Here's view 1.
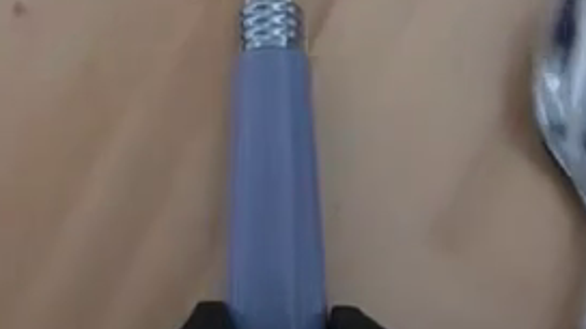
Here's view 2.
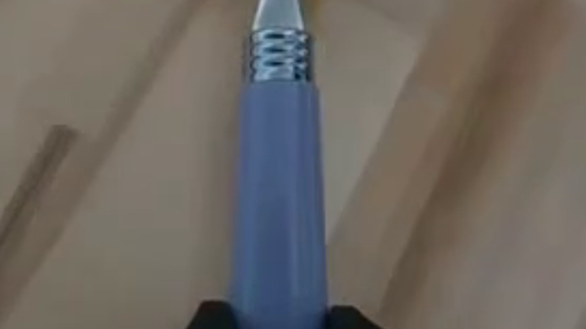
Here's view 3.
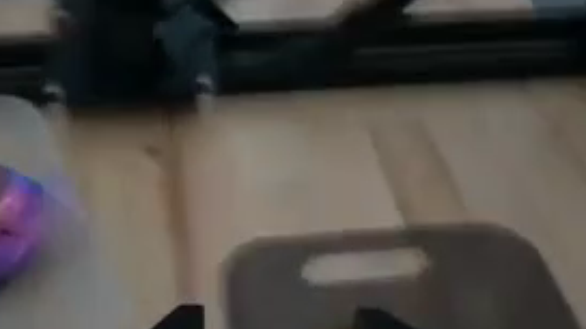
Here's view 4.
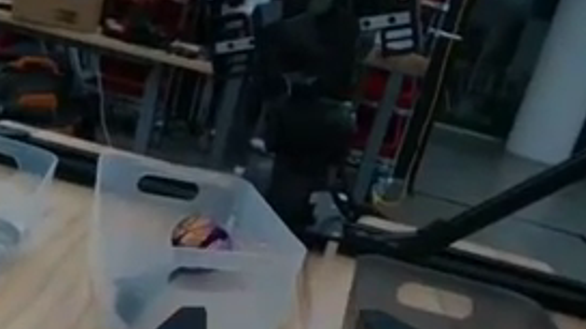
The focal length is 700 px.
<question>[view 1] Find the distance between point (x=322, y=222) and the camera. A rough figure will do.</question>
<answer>About 4 inches.</answer>
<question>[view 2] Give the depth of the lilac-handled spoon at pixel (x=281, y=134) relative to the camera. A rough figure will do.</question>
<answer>About 5 inches.</answer>
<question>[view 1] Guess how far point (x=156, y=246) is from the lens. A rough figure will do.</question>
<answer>About 4 inches.</answer>
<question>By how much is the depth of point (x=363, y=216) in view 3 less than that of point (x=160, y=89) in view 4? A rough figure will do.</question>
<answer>116 inches.</answer>
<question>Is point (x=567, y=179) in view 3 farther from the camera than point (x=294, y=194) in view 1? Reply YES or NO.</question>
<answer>YES.</answer>
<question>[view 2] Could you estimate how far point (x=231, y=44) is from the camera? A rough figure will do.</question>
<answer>About 5 inches.</answer>
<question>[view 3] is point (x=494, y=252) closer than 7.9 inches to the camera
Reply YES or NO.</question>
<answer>NO.</answer>
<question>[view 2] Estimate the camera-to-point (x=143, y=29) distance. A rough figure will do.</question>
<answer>About 5 inches.</answer>
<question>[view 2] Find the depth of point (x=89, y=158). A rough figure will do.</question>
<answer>About 5 inches.</answer>
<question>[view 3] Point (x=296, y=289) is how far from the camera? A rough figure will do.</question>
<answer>About 13 inches.</answer>
